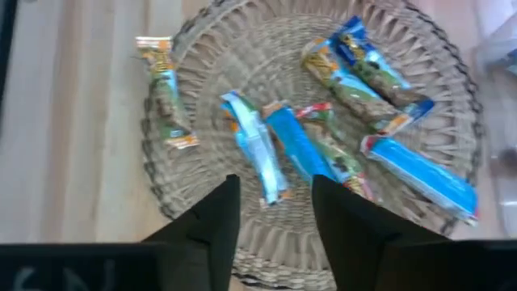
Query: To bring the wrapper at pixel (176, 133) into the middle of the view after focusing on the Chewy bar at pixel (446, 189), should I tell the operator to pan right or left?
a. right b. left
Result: b.
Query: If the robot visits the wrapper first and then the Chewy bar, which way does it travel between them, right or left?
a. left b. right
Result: b.
